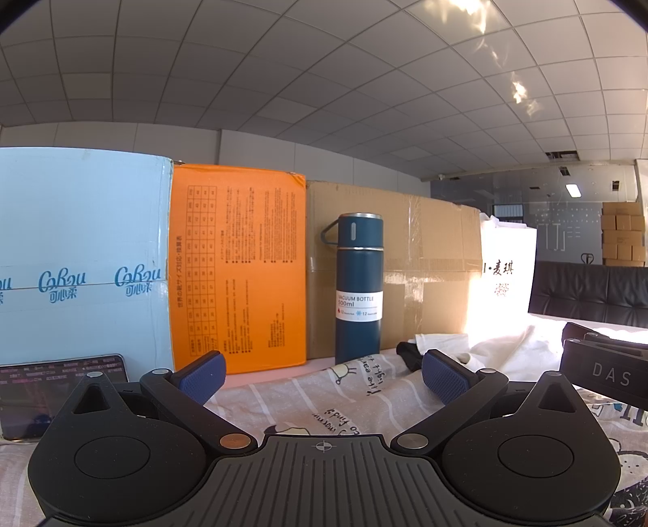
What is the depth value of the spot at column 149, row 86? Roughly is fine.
roughly 2281mm
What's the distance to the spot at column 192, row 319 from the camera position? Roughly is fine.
roughly 370mm
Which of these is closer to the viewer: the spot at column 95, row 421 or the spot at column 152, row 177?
the spot at column 95, row 421
